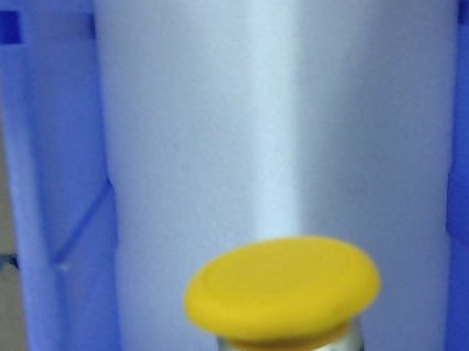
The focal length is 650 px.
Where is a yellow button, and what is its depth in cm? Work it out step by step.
Pixel: (273, 297)
Opposite edges: (188, 314), (378, 276)
Size in the image = √((378 - 188)² + (314 - 276)²) = 194 px
Actual size ≈ 4.3 cm
Depth = focal length · actual size / size in the image = 650 · 4.3 / 194 = 14.4 cm
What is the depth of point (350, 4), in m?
0.311
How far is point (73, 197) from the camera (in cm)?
26.0
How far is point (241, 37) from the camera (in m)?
0.312
